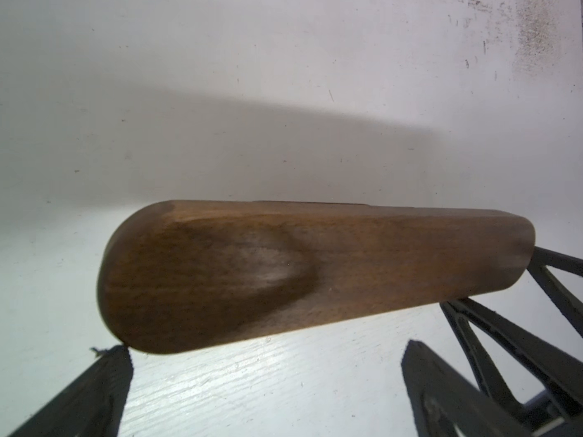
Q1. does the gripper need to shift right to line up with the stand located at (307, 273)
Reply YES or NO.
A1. YES

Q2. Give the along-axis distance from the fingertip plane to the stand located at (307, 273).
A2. About 2.2 cm

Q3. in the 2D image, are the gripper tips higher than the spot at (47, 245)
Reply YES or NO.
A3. NO

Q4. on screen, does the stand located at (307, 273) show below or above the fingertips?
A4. Above

